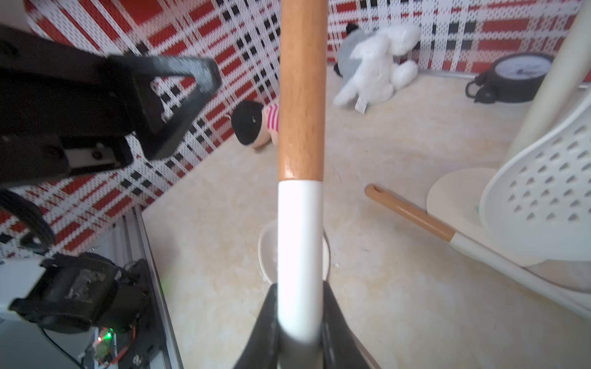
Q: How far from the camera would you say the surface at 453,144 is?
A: 361 mm.
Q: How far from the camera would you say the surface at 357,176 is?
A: 392 mm.
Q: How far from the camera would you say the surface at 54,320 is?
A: 265 mm.
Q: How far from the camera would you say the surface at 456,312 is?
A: 233 mm.
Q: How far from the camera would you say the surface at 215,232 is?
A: 433 mm.
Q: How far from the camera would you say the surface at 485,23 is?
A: 417 mm.
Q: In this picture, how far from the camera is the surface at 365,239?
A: 318 mm.
